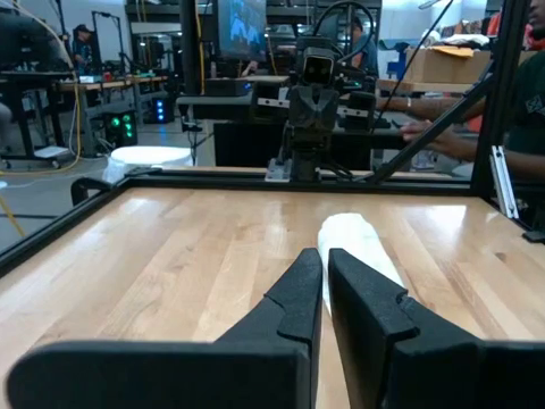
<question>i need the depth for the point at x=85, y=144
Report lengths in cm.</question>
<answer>440 centimetres</answer>
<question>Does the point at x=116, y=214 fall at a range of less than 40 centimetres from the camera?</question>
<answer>no</answer>
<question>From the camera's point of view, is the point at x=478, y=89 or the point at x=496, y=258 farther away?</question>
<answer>the point at x=478, y=89</answer>
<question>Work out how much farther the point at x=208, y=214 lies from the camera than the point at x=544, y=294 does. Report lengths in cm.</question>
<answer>23 centimetres</answer>
